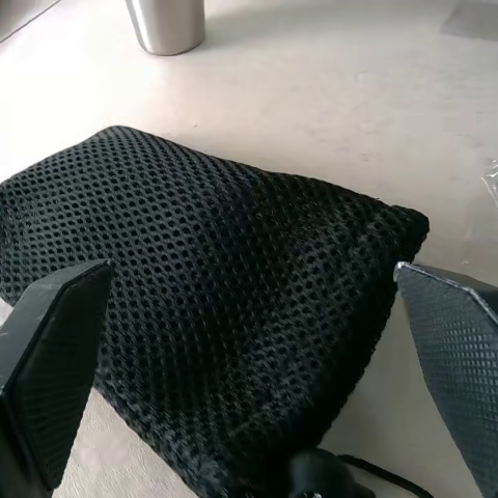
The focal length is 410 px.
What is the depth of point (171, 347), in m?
0.109
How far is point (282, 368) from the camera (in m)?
0.102
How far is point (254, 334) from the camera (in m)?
0.109
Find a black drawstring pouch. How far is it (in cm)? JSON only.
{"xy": [253, 291], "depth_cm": 11.5}
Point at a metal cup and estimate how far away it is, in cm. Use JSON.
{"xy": [170, 26], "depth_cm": 24.6}
